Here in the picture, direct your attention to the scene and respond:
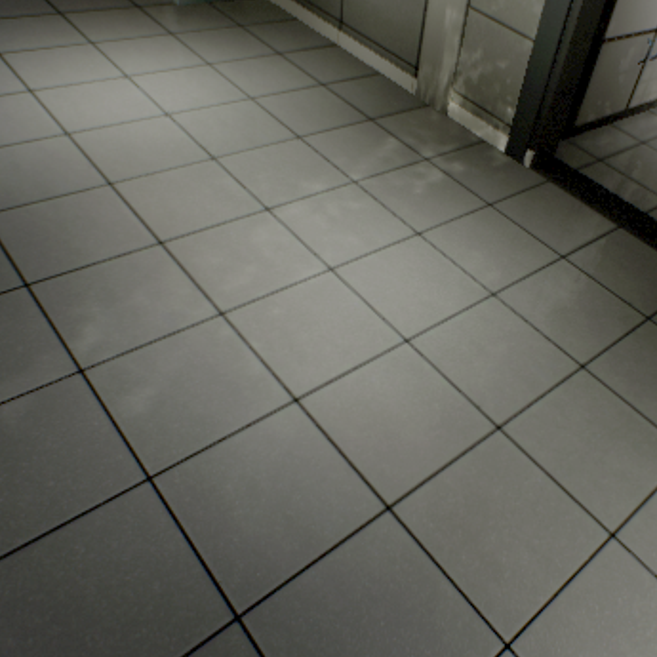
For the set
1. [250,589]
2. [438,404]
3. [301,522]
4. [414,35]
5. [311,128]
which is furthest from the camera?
[414,35]

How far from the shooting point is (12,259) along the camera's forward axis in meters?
2.59

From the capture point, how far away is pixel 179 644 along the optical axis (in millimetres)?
1617

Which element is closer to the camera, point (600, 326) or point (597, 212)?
point (600, 326)

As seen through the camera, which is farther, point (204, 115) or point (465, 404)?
point (204, 115)

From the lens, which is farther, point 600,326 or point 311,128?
point 311,128

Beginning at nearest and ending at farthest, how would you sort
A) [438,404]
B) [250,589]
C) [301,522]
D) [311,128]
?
[250,589] → [301,522] → [438,404] → [311,128]

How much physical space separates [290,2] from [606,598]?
14.9ft

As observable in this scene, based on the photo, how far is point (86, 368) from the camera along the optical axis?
222 centimetres

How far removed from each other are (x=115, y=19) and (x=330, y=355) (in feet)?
10.7

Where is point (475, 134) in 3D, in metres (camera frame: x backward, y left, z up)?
(-3.59, -0.91, 1.19)

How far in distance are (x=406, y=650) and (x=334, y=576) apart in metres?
0.27

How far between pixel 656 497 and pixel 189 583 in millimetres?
1453

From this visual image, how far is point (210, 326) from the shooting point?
7.79ft

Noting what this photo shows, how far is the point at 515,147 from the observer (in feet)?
11.0

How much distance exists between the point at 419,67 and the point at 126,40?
1860 mm

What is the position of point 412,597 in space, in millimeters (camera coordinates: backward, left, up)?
(-1684, -242, -735)

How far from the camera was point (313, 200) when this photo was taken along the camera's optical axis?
2983mm

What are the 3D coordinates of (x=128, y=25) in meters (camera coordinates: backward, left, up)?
(-4.26, 1.27, 2.00)

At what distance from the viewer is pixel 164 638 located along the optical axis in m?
1.63

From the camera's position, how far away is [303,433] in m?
2.05

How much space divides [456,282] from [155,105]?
2020 millimetres

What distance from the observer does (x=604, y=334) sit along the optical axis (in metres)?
2.42
